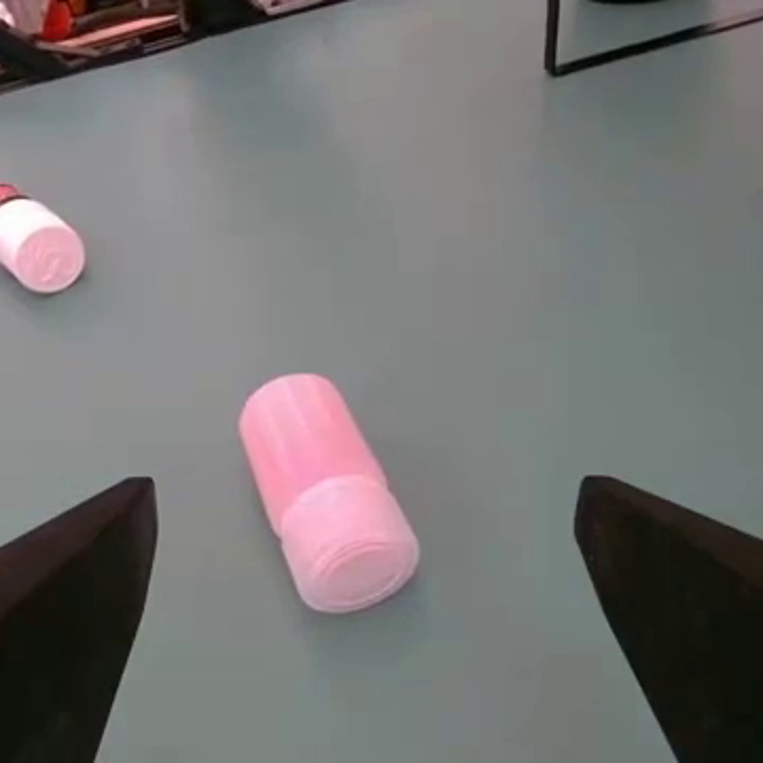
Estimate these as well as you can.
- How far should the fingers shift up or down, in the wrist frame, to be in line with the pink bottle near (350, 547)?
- 0.038 metres down
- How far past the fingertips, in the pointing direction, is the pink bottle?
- 0.043 metres
